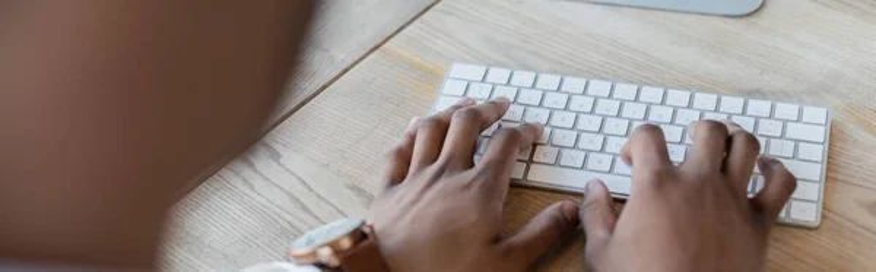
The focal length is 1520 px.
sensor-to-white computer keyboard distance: 109 cm
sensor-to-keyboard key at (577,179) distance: 104 cm
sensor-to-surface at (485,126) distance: 108 cm
